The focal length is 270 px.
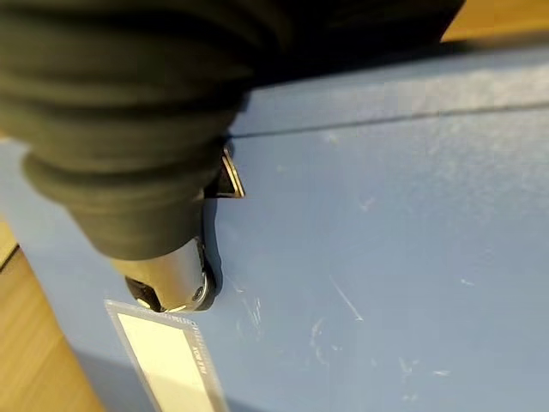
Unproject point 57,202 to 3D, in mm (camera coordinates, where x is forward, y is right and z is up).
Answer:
(75, -55, 4)

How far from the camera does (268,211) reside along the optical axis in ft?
0.28

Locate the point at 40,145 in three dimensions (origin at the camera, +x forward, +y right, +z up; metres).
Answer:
(0.062, -0.050, 0.016)

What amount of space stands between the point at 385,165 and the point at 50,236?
0.14 m

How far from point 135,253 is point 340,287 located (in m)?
0.07

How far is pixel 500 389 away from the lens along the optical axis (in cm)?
8.2

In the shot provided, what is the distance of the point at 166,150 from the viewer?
6.5 centimetres

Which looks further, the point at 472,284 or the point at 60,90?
the point at 472,284

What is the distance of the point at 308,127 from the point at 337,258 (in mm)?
40

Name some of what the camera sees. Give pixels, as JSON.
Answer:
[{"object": "white label", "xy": [167, 348]}]

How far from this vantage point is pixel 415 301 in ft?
0.26

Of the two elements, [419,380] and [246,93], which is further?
[419,380]

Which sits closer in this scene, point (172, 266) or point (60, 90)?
point (60, 90)

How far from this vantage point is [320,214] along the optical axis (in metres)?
0.08

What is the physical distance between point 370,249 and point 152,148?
64 mm

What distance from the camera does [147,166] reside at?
0.215 ft

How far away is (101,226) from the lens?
76mm

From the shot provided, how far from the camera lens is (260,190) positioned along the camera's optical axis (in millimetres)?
84
